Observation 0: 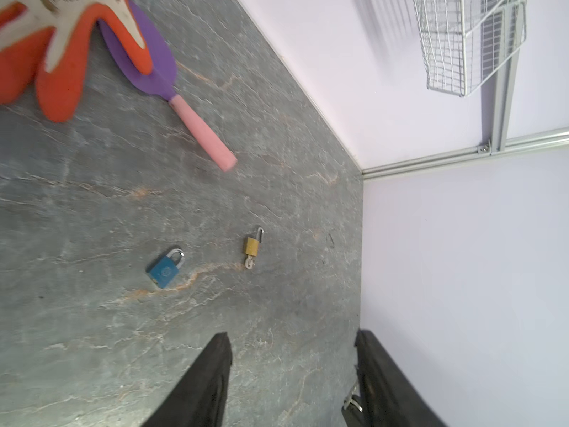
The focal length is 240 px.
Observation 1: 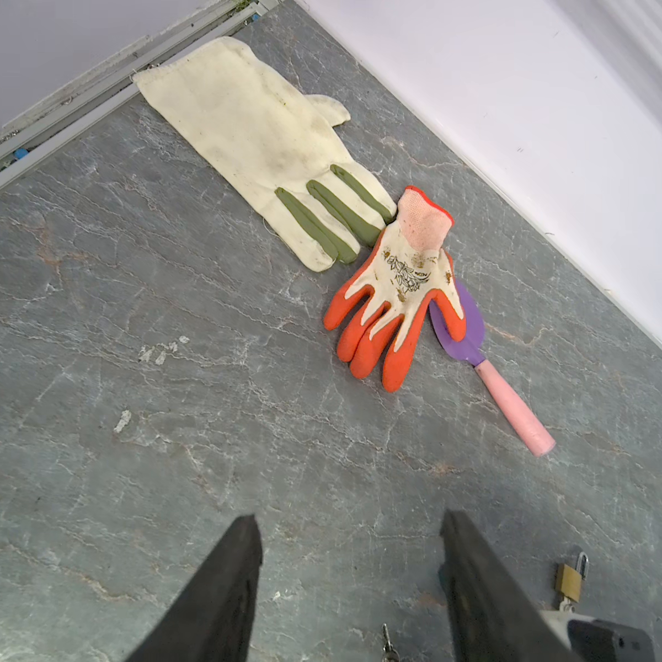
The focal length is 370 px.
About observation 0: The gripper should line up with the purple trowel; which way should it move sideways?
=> left
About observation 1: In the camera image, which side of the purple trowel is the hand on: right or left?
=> left
